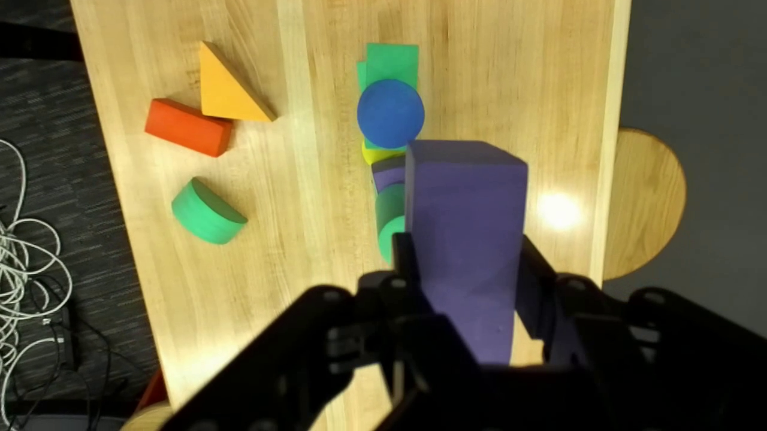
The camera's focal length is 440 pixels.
**Question:** Would turning the camera left swing it toward or away from the green half-round block at x=208, y=217?
1: toward
2: away from
**Answer:** 1

**Question:** If you flipped this picture across its horizontal axis, on which side of the purple holed block at x=464, y=177 would the green half-round block at x=208, y=217 be: right or left?
1: left
2: right
**Answer:** 1

**Question:** If the photo were rotated a quarter turn counterclockwise, would the orange triangular block at x=230, y=99 end up nearer the top or bottom?
1: bottom
2: top
**Answer:** 1

**Question:** If you removed whichever of the orange triangular block at x=230, y=99 or the purple holed block at x=464, y=177 is further left in the image, which would remain?
1: the purple holed block
2: the orange triangular block
**Answer:** 1

**Question:** Which has less clearance from the photo's bottom edge, the green half-round block at x=208, y=217 or the orange triangular block at x=230, y=99?
1: the orange triangular block
2: the green half-round block
**Answer:** 2

